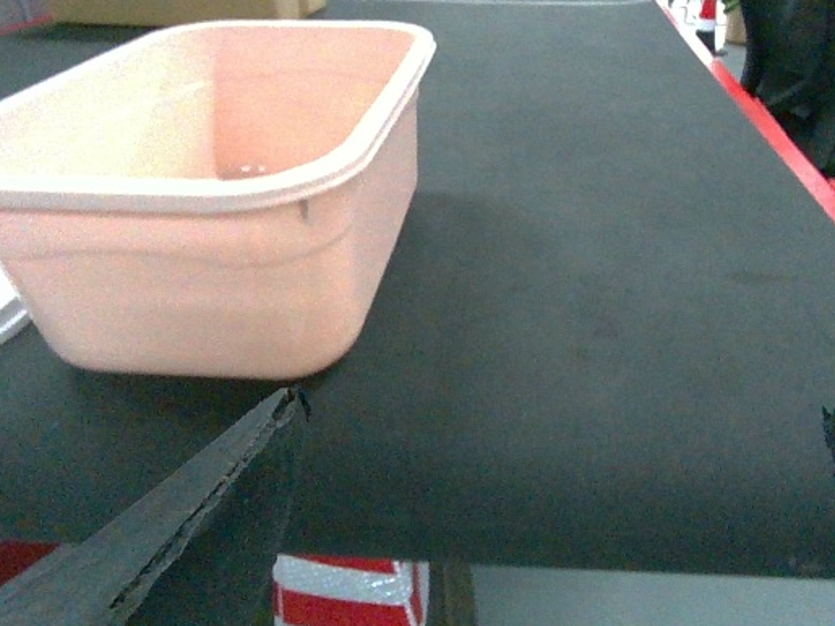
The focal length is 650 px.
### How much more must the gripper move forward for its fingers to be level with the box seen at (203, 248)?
I'd say 7.9 in.

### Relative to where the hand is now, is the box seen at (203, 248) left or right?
For the box seen at (203, 248), it's left.

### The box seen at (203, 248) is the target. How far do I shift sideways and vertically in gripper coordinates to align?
Move 6.3 in to the left and 3.3 in down.

